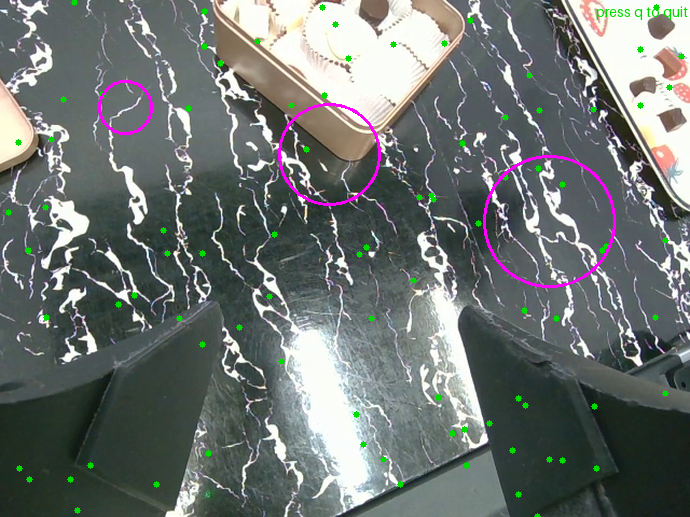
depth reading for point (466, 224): 42.9 centimeters
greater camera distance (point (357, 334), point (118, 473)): point (357, 334)
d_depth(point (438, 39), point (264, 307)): 8.1 centimeters
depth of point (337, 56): 39.8 centimeters
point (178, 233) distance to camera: 35.3 centimeters
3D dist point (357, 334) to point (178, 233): 17.6 centimeters
